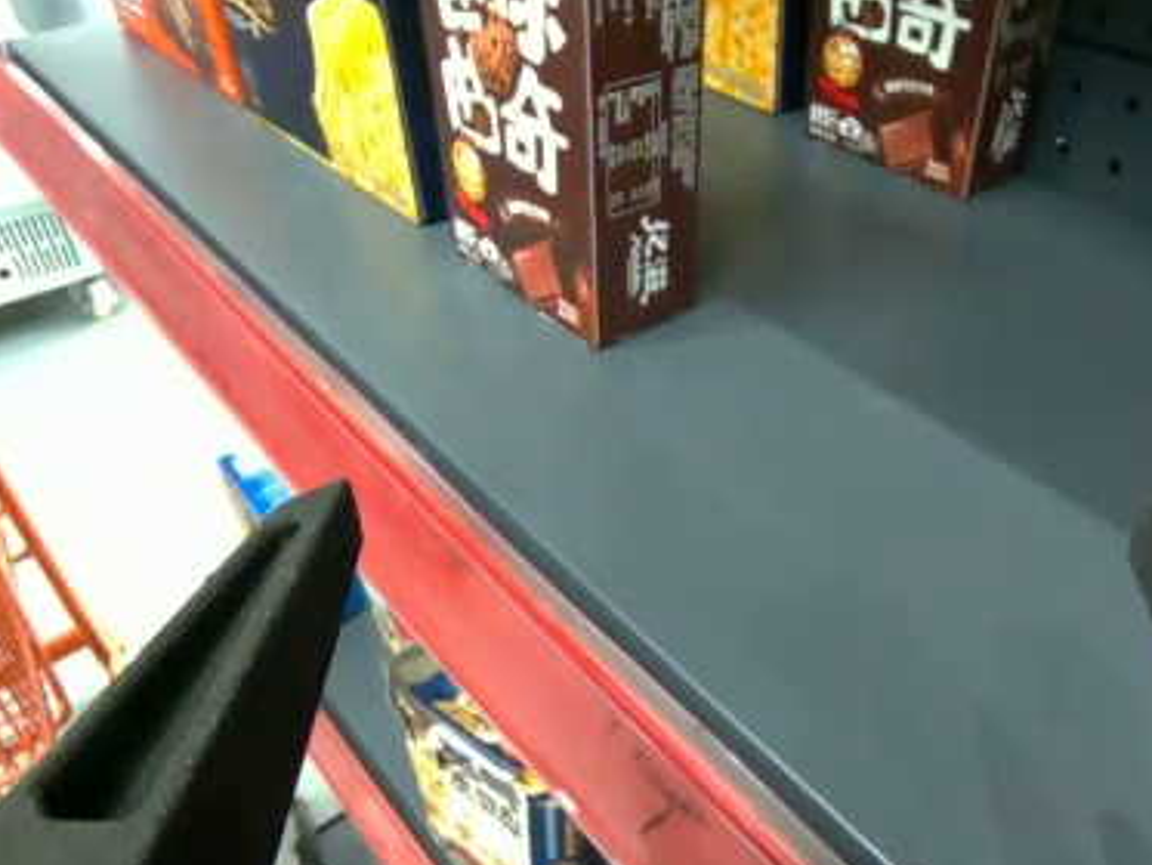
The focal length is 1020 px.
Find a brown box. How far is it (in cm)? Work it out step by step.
Location: (928, 60)
Opposite edges: (810, 95), (1030, 95)
Apparent span = 1030 - 810 = 220 px
True span ≈ 9.3 cm
Distance = focal length × true span / apparent span = 1020 × 9.3 / 220 = 43.1 cm
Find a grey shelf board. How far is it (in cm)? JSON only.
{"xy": [826, 486], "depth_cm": 29.8}
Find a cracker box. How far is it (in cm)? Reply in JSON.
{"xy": [495, 817], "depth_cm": 56.4}
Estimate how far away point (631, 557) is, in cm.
27.8
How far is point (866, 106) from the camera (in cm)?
43.0
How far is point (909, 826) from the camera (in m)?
0.222
